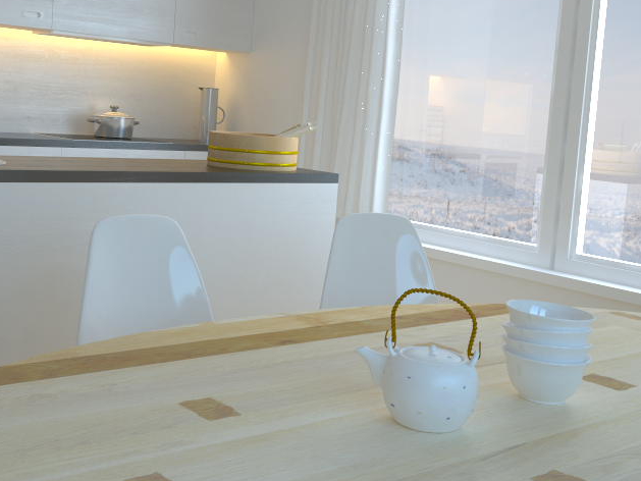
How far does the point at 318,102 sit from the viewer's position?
518cm

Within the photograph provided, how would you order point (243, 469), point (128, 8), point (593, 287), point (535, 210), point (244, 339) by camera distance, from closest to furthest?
1. point (243, 469)
2. point (244, 339)
3. point (593, 287)
4. point (535, 210)
5. point (128, 8)

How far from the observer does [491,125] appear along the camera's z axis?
14.9ft

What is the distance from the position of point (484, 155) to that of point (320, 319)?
8.80 feet

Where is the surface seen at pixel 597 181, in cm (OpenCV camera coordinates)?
(123, -27, 412)

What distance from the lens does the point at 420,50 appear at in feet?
15.9

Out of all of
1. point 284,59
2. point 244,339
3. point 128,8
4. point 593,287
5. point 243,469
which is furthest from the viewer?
point 284,59

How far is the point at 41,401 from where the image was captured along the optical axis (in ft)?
4.55

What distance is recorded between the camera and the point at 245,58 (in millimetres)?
5843

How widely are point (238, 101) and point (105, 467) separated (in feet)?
16.1

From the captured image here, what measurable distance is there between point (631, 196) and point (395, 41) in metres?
1.51

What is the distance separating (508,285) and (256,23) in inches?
97.2

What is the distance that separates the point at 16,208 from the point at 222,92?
11.0 ft

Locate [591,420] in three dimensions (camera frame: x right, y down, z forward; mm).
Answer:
(444, 294, 1544)

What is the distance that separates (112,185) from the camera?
9.95 feet

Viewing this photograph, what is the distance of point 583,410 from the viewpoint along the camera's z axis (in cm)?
159

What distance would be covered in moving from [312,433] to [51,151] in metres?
3.77

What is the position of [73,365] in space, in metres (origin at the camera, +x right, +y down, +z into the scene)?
(-0.43, 0.22, 1.58)

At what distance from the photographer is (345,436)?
4.47 feet

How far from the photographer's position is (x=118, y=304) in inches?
89.6

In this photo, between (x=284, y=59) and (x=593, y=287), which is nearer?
(x=593, y=287)

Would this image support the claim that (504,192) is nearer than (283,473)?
No
